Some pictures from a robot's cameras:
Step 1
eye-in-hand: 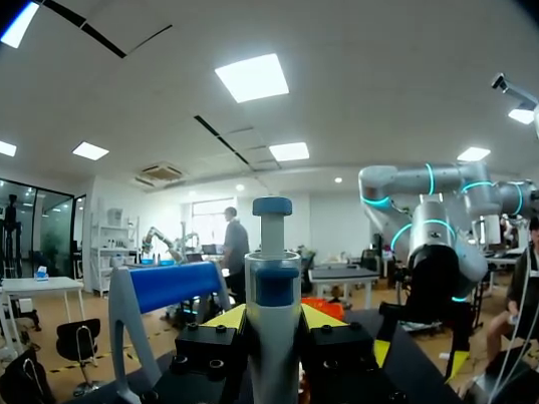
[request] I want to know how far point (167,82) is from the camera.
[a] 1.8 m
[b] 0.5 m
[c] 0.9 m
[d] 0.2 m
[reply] [a]
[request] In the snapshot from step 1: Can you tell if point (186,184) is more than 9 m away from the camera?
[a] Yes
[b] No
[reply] [b]
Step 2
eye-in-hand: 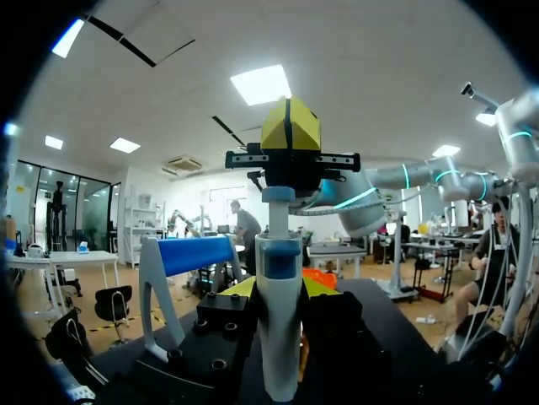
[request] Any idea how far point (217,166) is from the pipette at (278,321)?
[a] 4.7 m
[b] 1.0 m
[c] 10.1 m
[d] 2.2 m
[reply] [a]
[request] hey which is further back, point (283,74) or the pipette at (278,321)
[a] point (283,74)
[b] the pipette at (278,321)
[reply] [a]
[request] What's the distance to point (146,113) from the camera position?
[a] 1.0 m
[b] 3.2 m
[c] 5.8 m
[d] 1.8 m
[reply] [d]
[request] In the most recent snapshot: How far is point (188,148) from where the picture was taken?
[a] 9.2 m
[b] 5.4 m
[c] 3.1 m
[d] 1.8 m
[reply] [c]
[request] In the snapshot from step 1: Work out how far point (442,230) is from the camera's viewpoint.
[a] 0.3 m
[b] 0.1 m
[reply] [a]
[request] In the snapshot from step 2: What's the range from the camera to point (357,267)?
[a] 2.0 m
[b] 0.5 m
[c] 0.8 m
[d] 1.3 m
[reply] [a]
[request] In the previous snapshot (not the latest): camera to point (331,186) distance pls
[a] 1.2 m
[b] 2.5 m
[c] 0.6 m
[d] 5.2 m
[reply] [d]
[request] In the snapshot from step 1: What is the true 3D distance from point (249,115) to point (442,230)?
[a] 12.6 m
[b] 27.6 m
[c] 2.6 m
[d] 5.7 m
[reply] [c]
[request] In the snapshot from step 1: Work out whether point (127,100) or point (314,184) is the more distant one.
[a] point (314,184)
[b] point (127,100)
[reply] [a]
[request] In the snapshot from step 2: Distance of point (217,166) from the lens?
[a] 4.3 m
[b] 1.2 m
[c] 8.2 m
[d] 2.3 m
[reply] [a]
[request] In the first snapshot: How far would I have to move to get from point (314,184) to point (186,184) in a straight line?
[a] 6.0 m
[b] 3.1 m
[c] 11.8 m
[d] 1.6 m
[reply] [b]
